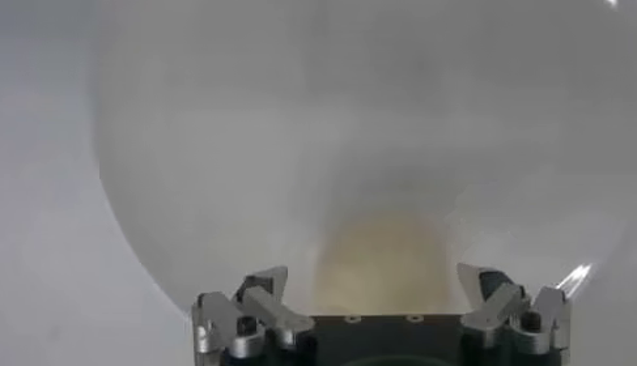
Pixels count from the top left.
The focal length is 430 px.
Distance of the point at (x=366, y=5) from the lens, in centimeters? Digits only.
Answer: 23.6
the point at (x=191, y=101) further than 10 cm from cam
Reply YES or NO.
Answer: YES
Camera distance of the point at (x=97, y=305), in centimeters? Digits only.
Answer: 26.5
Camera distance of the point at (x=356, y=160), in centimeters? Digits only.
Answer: 25.2
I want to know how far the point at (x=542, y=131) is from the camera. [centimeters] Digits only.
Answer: 25.0
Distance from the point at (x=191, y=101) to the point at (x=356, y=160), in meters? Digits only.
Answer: 0.097
